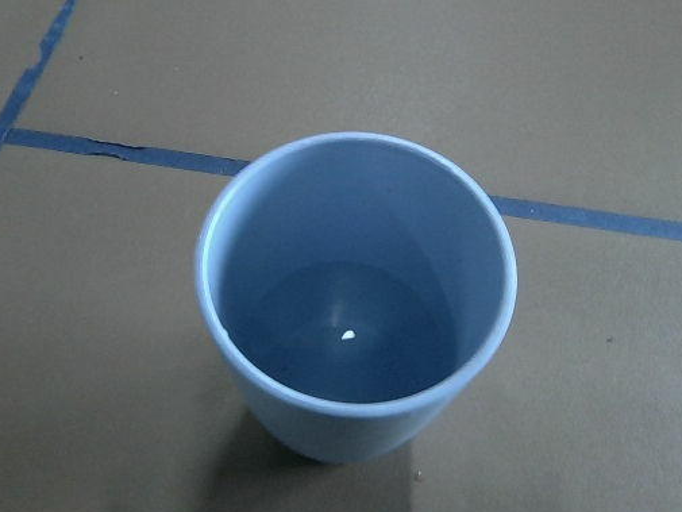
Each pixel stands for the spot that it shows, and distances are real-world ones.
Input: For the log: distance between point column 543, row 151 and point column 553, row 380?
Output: 117 mm
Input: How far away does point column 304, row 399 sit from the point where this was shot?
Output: 132 mm
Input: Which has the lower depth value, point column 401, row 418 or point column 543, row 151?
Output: point column 401, row 418
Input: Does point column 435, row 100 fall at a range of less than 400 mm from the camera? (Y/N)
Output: Y
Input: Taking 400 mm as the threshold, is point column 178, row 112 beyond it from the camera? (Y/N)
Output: N
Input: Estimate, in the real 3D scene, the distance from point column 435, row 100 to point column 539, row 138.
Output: 56 mm
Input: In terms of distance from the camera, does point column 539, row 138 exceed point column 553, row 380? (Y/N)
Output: Y
